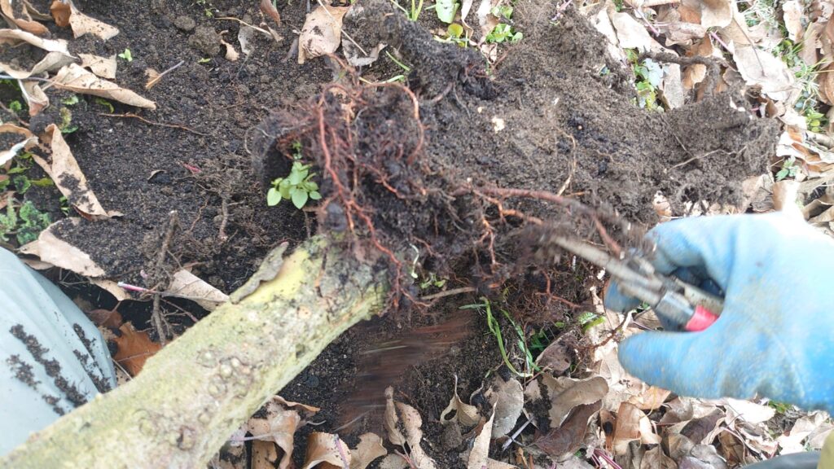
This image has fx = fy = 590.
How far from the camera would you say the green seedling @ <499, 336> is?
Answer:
58.2 centimeters.
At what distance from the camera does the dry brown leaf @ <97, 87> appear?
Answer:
47.6 centimeters.
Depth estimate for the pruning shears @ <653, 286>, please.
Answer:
42.6 centimeters.
